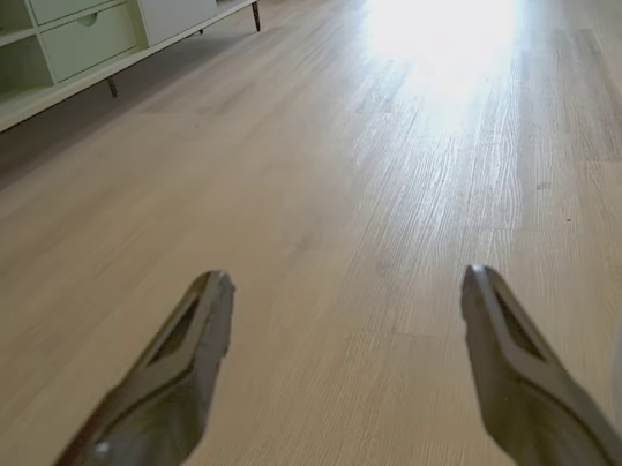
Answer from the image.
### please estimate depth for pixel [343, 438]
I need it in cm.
69cm.

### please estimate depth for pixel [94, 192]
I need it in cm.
135cm.

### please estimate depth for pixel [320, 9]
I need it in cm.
284cm.

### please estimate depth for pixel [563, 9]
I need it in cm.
223cm.

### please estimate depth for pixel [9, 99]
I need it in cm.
145cm.

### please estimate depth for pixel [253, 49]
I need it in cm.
230cm.

